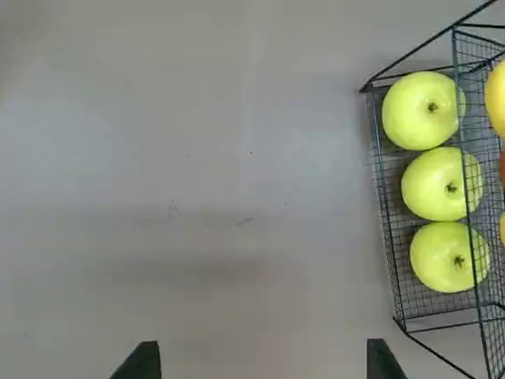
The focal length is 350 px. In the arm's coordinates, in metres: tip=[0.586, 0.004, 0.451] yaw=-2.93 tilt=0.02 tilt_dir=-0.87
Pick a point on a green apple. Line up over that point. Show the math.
Green apple: at (421, 106)
Where the gripper would land: (284, 226)
Error right in the picture ~ 0.185 m
Error up in the picture ~ 0.172 m
Picture right, in the arm's axes = (cos(yaw), sin(yaw)) = (cos(-2.93), sin(-2.93)) = (-0.978, -0.210)
Picture up, in the arm's axes = (-sin(yaw), cos(yaw)) = (0.210, -0.978)
Move = error right * picture right + error up * picture up = 0.185 * (-0.978, -0.210) + 0.172 * (0.210, -0.978) = (-0.145, -0.207) m
New position = tip + move = (0.586, 0.004) + (-0.145, -0.207) = (0.441, -0.203) m
Length of the move = sqrt((-0.145)**2 + (-0.207)**2) = 0.253 m
Already lined up (within 0.02 m)? 0.253 >= 0.02, so no
